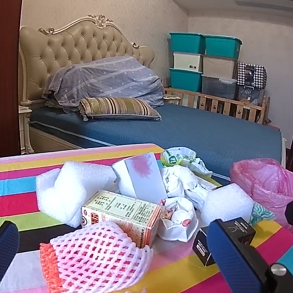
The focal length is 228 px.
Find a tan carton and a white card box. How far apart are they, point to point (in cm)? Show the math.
Tan carton: pixel (121, 216), depth ≈ 28.0 cm
White card box: pixel (141, 176), depth ≈ 36.0 cm
Gap in the image plane ≈ 5.6 cm
Depth gap = 36.0 − 28.0 = 8.0 cm
Distance = √(gap in the image plane² + depth gap²) = √(5.6² + 8.0²) = 9.8 cm
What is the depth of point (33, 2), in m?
1.738
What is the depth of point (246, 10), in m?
2.924
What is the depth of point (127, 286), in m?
0.213
